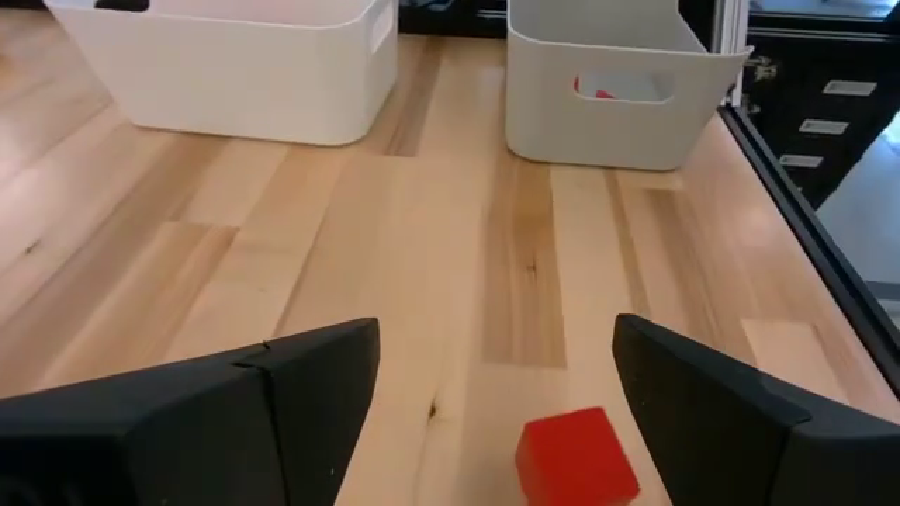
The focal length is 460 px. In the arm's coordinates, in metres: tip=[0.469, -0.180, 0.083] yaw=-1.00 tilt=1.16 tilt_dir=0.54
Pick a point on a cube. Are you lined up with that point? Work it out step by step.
Cube: at (577, 457)
Going straight down, the gripper lands at: (468, 476)
Offset right in the picture ≈ 0.033 m
Offset up in the picture ≈ -0.004 m
Picture right, in the arm's axes = (cos(yaw), sin(yaw)) = (cos(-1.00), sin(-1.00)) = (0.540, -0.841)
Picture up, in the arm's axes = (-sin(yaw), cos(yaw)) = (0.841, 0.540)
Move = offset right · picture right + offset up · picture up = 0.033 · (0.540, -0.841) + (-0.004) · (0.841, 0.540) = (0.014, -0.030) m
Goal = tip + move = (0.469, -0.180) + (0.014, -0.030) = (0.483, -0.210) m
Distance to move = √(0.014² + (-0.030)²) = 0.033 m
Lined up (within 0.02 m)? 0.033 ≥ 0.02, so no
